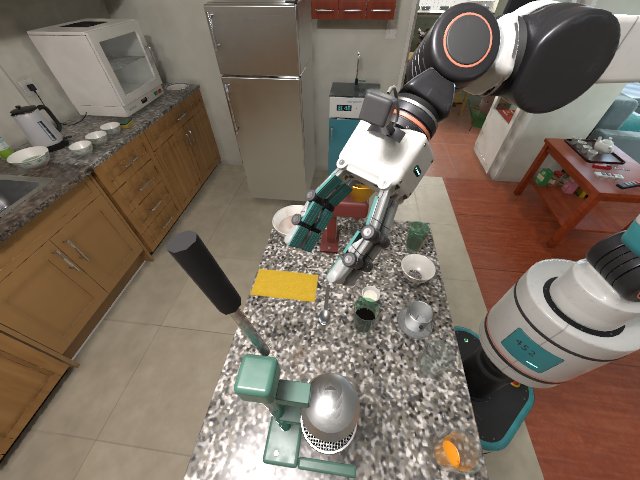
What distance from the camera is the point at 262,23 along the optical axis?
5.125 feet

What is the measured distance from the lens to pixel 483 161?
2.952 meters

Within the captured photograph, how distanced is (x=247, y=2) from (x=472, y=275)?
231.6 centimetres

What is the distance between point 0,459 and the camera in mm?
1189

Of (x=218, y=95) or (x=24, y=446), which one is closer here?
(x=24, y=446)

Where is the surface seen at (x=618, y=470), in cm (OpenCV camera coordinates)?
(137.2, 105.9, 121.1)

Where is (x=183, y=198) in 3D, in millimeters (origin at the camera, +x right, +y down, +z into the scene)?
(-1225, -372, 2364)

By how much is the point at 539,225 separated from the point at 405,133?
2.759 metres

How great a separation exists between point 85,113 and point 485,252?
3.197m

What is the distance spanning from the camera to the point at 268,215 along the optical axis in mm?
2437

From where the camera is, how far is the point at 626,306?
1.986ft

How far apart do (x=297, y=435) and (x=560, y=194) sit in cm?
285.5

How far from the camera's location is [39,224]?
4.220 feet

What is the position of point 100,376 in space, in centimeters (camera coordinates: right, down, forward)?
(-125.2, 77.9, 150.3)

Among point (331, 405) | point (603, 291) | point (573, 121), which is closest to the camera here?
point (331, 405)

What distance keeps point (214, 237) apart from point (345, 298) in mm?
1699

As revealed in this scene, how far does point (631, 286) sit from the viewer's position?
22.06 inches

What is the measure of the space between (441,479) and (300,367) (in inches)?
15.52

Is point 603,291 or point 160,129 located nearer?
point 603,291

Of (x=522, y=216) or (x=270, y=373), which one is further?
(x=522, y=216)

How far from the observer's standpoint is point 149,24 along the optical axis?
85.23 inches

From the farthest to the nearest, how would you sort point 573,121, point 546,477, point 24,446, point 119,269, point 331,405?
1. point 573,121
2. point 119,269
3. point 24,446
4. point 546,477
5. point 331,405

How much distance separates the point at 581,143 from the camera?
2.071 meters
